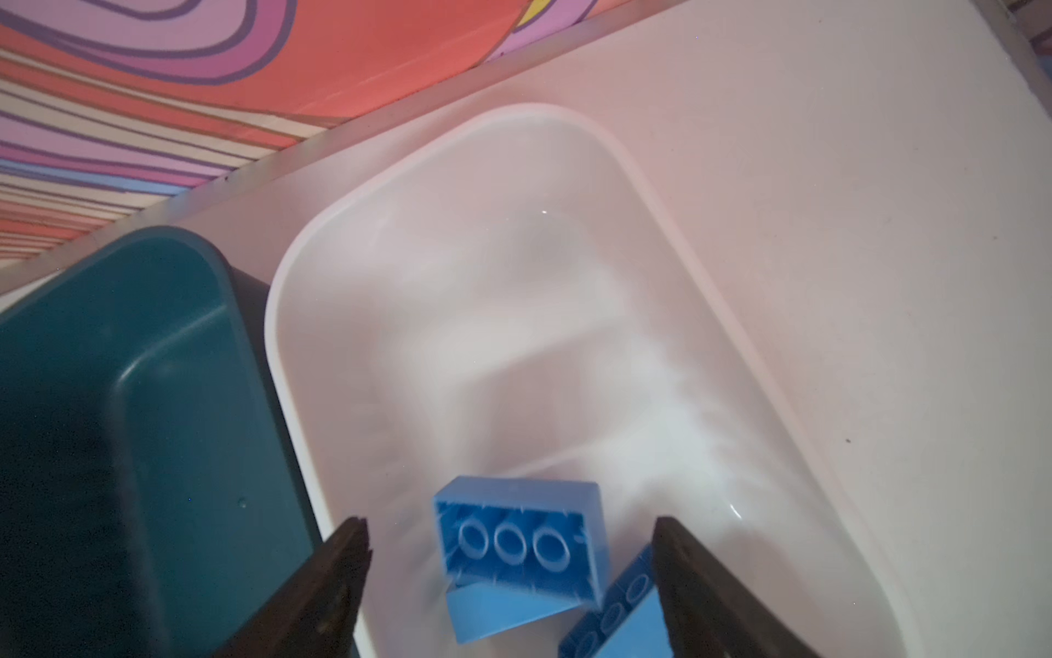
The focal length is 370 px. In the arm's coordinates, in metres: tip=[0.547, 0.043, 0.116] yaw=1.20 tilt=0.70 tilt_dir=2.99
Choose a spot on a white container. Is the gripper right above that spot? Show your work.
White container: at (495, 327)
Where the gripper would land: (535, 475)
Offset right in the image ≈ -0.021 m
Offset up in the image ≈ 0.072 m
Image right, in the arm's axes = (cos(yaw), sin(yaw)) = (cos(1.20), sin(1.20)) = (0.362, 0.932)
Image up, in the arm's axes = (-sin(yaw), cos(yaw)) = (-0.932, 0.362)
Move = offset right × image right + offset up × image up = -0.021 × (0.362, 0.932) + 0.072 × (-0.932, 0.362) = (-0.075, 0.006) m
New position = tip + move = (0.547, 0.043) + (-0.075, 0.006) = (0.472, 0.049) m
Length of the move = √((-0.075)² + 0.006²) = 0.075 m
Lined up (within 0.02 m)? 0.075 ≥ 0.02, so no
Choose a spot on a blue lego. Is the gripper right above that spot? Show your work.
Blue lego: at (626, 631)
Where the gripper would land: (535, 475)
Offset right in the image ≈ 0.037 m
Offset up in the image ≈ -0.049 m
Image right, in the arm's axes = (cos(yaw), sin(yaw)) = (cos(1.20), sin(1.20)) = (0.362, 0.932)
Image up, in the arm's axes = (-sin(yaw), cos(yaw)) = (-0.932, 0.362)
Move = offset right × image right + offset up × image up = 0.037 × (0.362, 0.932) + (-0.049) × (-0.932, 0.362) = (0.059, 0.017) m
New position = tip + move = (0.547, 0.043) + (0.059, 0.017) = (0.606, 0.060) m
Length of the move = √(0.059² + 0.017²) = 0.061 m
Lined up (within 0.02 m)? 0.061 ≥ 0.02, so no
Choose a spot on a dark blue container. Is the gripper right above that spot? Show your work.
Dark blue container: at (159, 528)
Where the gripper would land: (535, 475)
Offset right in the image ≈ -0.222 m
Offset up in the image ≈ -0.031 m
Image right, in the arm's axes = (cos(yaw), sin(yaw)) = (cos(1.20), sin(1.20)) = (0.362, 0.932)
Image up, in the arm's axes = (-sin(yaw), cos(yaw)) = (-0.932, 0.362)
Move = offset right × image right + offset up × image up = -0.222 × (0.362, 0.932) + (-0.031) × (-0.932, 0.362) = (-0.051, -0.218) m
New position = tip + move = (0.547, 0.043) + (-0.051, -0.218) = (0.496, -0.175) m
Length of the move = √((-0.051)² + (-0.218)²) = 0.224 m
Lined up (within 0.02 m)? 0.224 ≥ 0.02, so no
